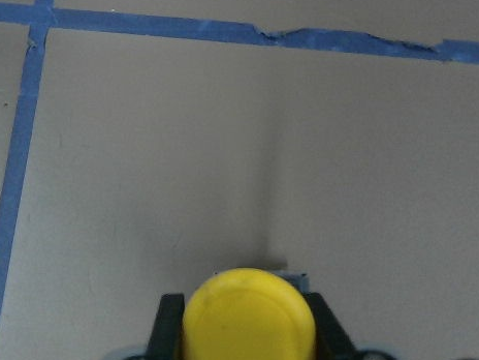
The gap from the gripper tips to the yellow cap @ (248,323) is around 3.5 centimetres.
